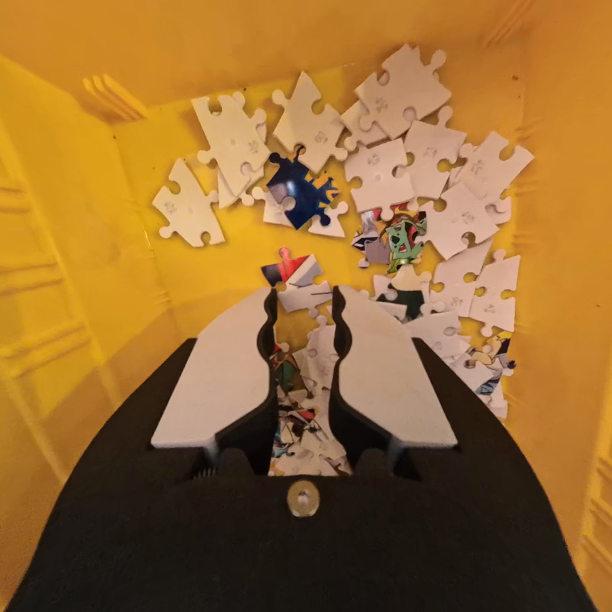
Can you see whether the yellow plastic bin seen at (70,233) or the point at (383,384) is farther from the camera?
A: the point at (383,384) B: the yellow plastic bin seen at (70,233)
B
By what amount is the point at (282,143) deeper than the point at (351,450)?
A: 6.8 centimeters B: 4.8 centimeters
B
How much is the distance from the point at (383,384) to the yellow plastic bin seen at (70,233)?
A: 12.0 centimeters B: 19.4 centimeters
A
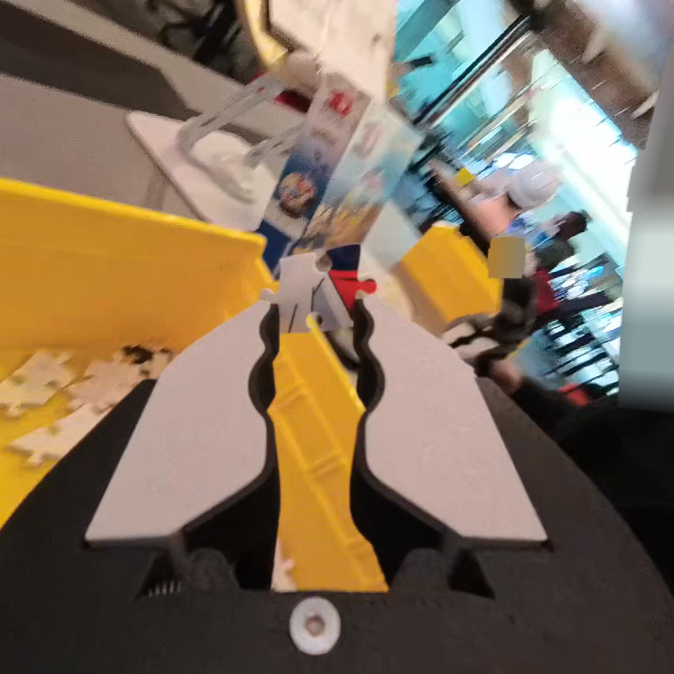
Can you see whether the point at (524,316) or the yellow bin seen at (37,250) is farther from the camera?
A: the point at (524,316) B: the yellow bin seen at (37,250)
A
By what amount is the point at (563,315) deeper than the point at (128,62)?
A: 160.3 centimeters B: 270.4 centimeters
B
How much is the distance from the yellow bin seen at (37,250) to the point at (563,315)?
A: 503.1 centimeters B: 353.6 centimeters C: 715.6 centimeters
B
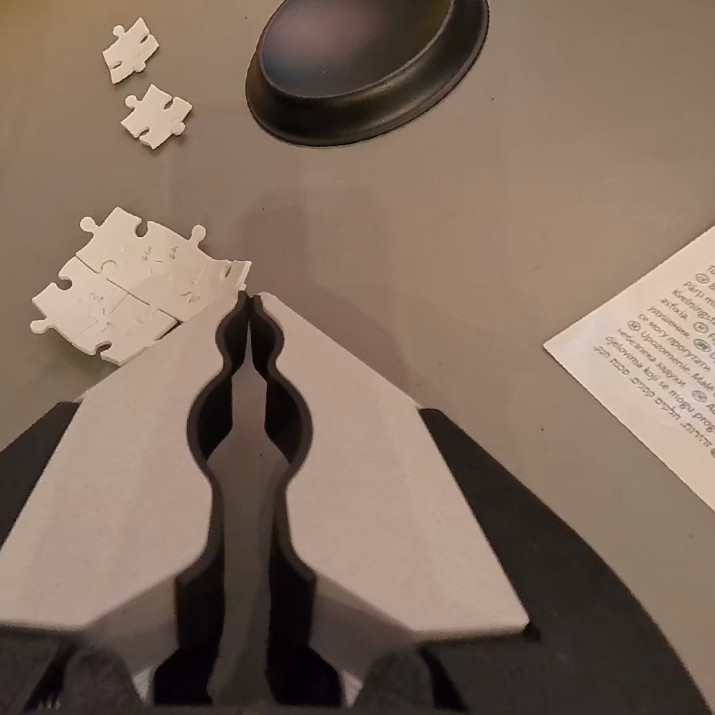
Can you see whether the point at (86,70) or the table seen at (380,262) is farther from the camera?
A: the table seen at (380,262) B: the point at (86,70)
B
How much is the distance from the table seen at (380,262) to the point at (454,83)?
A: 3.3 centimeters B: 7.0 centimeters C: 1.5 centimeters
B
